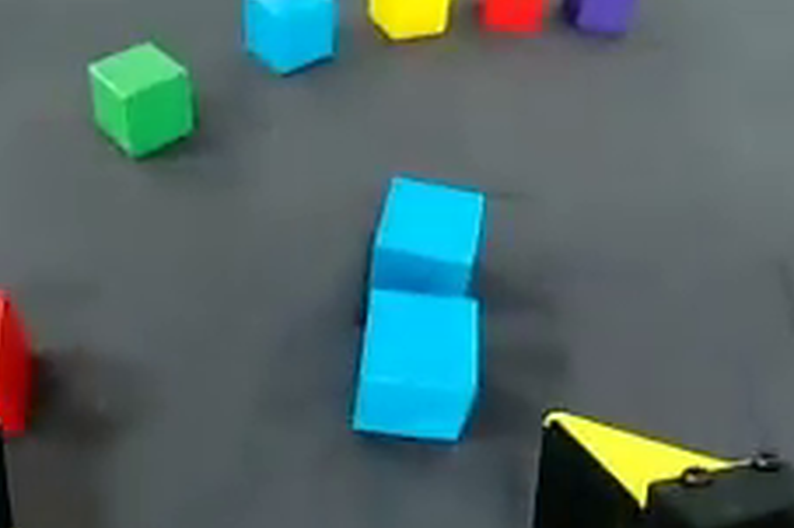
[request] Would lifting the green cube at column 141, row 89 straight up in the picture leave it on the right side of the image?
[reply] No
[request] If an editor dragged the two together until they overlapped, respecting occlusion by depth, which of the blue cube at column 421, row 340 or the green cube at column 141, row 89 would get covered?
[reply] The green cube
[request] When rendering a z-buffer whose values increase with distance from the camera, which has the larger value, the green cube at column 141, row 89 or the blue cube at column 421, row 340?
[reply] The green cube
